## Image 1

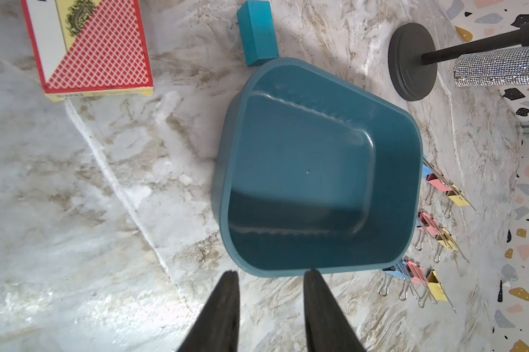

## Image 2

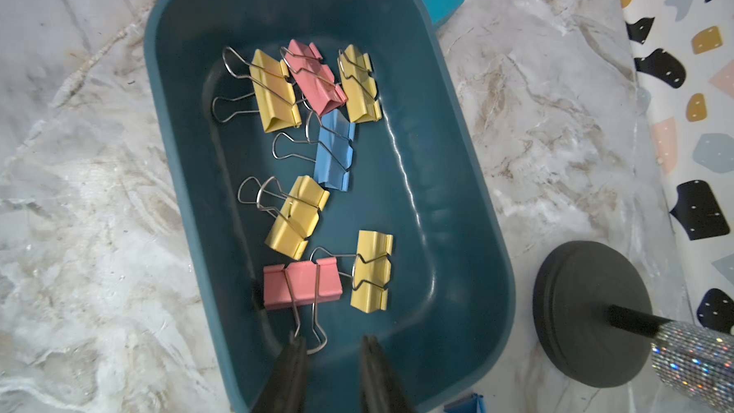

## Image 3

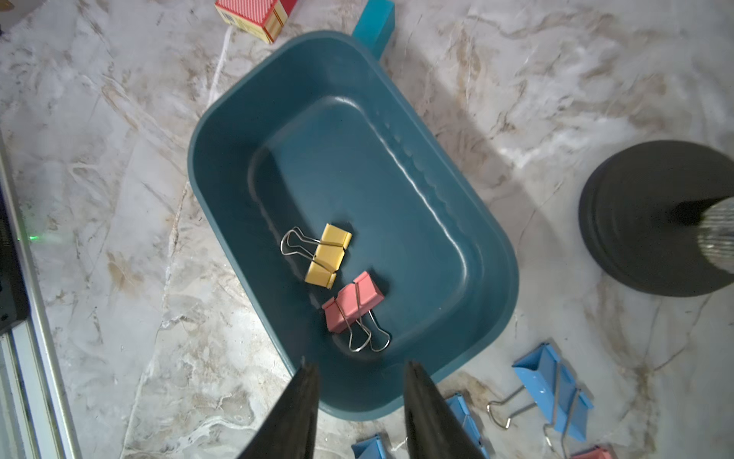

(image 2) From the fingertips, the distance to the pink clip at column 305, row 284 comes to 9 centimetres.
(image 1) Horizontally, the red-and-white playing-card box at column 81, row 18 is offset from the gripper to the left.
